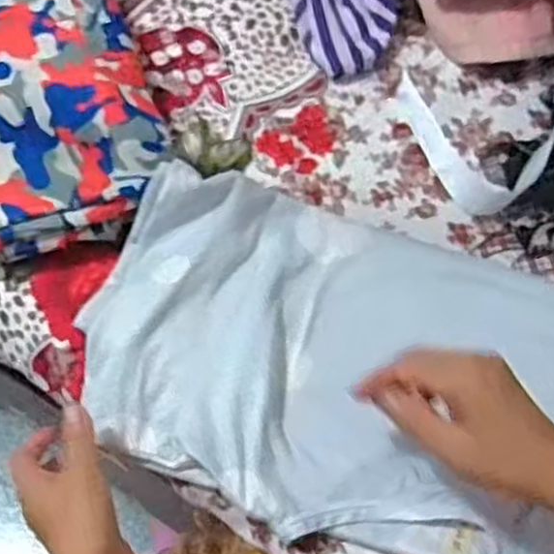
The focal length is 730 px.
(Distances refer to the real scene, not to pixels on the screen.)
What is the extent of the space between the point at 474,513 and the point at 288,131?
344mm

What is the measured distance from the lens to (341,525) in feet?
1.500

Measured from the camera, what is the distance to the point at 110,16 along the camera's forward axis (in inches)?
24.53

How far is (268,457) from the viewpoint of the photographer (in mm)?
470

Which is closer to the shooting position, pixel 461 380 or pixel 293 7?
pixel 461 380

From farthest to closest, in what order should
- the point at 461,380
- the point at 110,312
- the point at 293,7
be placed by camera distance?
1. the point at 293,7
2. the point at 110,312
3. the point at 461,380

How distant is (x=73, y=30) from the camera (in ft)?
1.988

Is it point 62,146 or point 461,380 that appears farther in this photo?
point 62,146

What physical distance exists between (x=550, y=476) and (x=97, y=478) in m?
0.267

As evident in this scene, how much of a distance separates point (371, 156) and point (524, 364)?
21.5cm

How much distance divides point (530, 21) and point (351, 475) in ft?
1.382

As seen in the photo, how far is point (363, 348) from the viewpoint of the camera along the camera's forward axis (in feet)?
1.759

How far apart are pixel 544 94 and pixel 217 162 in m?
0.290

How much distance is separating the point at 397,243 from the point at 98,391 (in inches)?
10.01

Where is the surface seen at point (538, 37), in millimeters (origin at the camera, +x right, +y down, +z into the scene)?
(220, -195, 656)

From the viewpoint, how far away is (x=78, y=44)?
23.67 inches

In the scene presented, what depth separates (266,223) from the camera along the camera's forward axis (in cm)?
57.4

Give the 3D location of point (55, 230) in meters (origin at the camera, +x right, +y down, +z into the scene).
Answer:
(-0.156, -0.029, 0.534)

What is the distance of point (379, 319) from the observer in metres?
0.551

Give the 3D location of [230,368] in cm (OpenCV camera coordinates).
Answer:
(-3.1, 6.4, 49.9)

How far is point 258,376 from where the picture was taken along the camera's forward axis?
19.44 inches

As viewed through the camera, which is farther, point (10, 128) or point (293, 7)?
point (293, 7)

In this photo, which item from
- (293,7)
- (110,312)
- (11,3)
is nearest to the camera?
(110,312)
